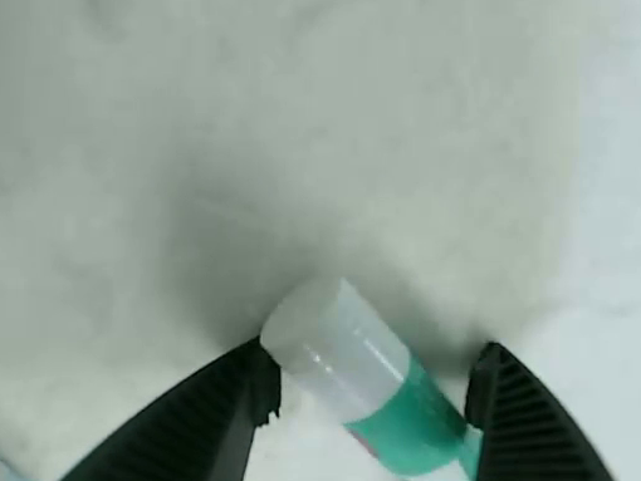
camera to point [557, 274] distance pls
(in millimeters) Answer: 133 mm
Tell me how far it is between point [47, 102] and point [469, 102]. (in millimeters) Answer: 84 mm
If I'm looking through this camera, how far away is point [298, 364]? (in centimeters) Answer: 11 cm
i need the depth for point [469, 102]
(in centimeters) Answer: 12 cm
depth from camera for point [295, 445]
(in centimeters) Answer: 15 cm
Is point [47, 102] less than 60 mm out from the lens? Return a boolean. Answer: false
